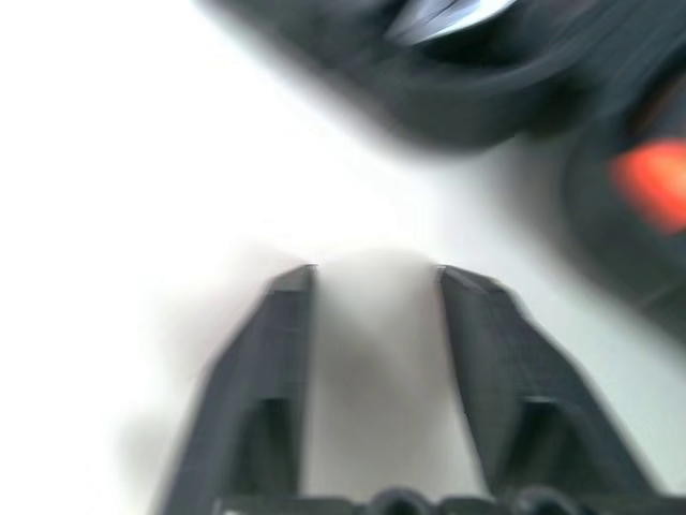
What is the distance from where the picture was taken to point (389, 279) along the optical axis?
0.349 ft

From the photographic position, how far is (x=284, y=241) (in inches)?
4.33

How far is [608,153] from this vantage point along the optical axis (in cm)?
8.6

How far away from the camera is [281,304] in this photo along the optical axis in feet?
0.271

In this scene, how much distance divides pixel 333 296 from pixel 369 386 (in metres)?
0.023

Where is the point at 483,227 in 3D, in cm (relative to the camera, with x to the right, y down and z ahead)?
(3.6, -0.8, 10.8)

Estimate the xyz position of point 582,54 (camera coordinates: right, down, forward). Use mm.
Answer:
(54, -46, 93)

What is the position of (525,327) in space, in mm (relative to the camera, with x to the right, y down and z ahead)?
(32, 12, 73)

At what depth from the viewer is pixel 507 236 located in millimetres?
107

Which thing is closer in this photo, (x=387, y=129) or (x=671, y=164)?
(x=671, y=164)

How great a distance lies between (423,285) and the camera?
0.347 ft

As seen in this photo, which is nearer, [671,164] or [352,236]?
[671,164]

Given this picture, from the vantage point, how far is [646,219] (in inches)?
3.25

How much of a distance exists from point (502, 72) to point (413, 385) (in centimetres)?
7.3

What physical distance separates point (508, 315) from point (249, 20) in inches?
4.25

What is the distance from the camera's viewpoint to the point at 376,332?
103 mm

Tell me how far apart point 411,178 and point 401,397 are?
5.6 cm

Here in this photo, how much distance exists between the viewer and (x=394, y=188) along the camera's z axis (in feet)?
0.367

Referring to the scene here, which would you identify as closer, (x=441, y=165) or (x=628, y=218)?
(x=628, y=218)

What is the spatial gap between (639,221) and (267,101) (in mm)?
97

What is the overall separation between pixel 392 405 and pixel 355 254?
0.037 m
